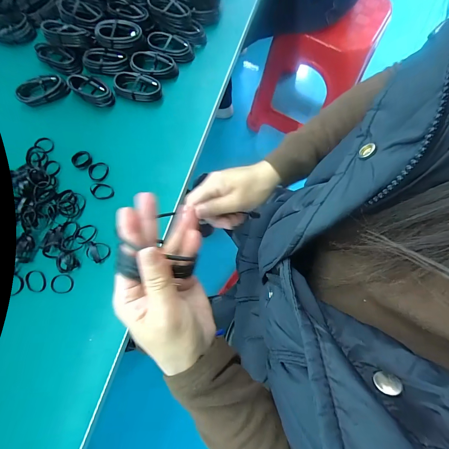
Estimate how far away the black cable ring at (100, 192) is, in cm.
37.3
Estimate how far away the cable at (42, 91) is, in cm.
40.9
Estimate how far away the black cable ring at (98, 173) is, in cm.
38.3
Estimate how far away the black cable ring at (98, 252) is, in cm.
34.6
